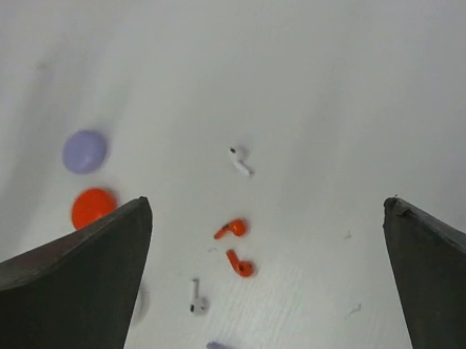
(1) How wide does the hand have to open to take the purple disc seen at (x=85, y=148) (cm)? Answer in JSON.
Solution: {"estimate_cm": 4.9}
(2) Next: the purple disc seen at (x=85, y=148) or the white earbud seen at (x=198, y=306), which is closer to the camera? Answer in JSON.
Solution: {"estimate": "white earbud"}
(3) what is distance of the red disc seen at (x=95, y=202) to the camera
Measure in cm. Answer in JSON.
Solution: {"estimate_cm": 41.9}
